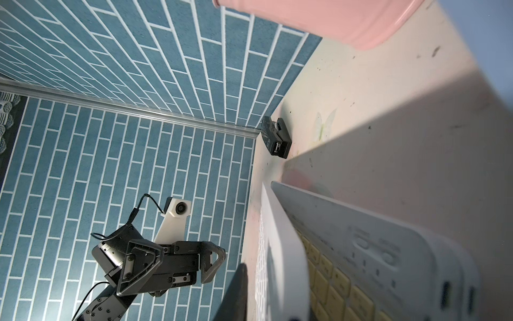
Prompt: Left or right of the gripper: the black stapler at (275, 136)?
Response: right

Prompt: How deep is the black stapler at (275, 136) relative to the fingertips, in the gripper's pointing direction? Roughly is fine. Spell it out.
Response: twenty-one centimetres

